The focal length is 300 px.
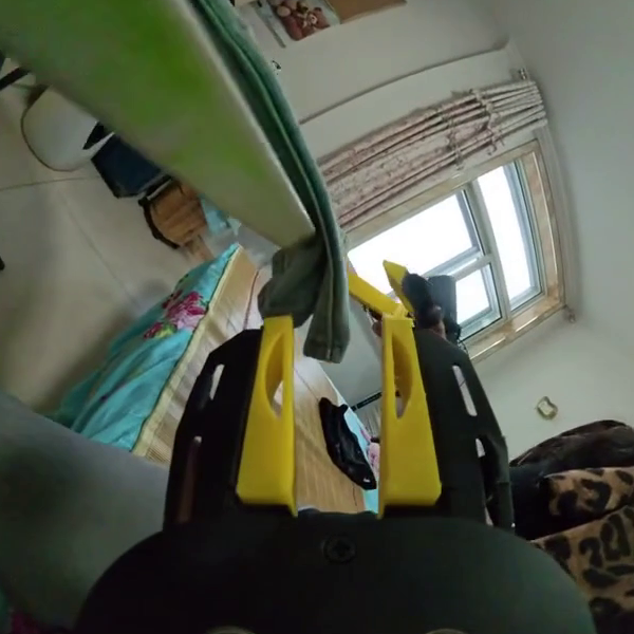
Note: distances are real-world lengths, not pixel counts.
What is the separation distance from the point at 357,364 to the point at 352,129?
6.491 ft

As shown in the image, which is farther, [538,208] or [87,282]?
[538,208]

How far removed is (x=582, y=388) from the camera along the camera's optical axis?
2.106 meters

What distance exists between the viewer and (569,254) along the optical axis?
2.393 metres

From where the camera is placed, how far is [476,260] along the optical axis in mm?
2708

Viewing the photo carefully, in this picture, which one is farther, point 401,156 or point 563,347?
point 563,347

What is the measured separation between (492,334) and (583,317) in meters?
1.172

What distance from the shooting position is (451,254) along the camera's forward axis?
9.267 feet

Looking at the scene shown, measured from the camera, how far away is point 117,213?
1397mm

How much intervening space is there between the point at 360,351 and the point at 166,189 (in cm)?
203.3

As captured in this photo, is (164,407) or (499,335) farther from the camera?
(499,335)

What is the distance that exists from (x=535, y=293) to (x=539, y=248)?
616 mm

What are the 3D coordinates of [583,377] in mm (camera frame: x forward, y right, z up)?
(2165, 2624, -590)

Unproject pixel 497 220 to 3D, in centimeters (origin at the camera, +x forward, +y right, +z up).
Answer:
(256.4, 180.1, 97.8)

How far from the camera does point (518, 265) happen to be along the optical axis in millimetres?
2854

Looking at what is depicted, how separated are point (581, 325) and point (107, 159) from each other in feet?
14.703

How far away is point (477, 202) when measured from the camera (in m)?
2.356

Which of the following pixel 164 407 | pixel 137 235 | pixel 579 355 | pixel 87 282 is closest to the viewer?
pixel 164 407

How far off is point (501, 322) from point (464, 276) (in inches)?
31.69

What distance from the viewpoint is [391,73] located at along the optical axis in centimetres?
179.8

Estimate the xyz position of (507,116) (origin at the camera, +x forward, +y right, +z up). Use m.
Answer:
(1.734, 1.492, 1.594)

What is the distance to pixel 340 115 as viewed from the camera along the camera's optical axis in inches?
73.02

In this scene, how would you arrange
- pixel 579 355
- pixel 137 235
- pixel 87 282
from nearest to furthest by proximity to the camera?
1. pixel 87 282
2. pixel 137 235
3. pixel 579 355
